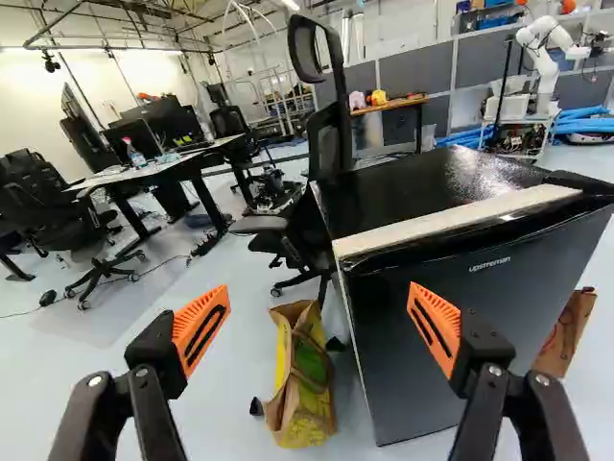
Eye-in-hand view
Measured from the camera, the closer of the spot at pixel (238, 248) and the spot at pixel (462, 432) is the spot at pixel (462, 432).
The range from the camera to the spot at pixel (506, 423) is 0.71 m.
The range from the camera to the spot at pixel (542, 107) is 1.98 m.
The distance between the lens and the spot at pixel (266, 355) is 1.09 m.
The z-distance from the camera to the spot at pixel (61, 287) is 2.09 m.
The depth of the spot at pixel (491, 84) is 2.06 m.
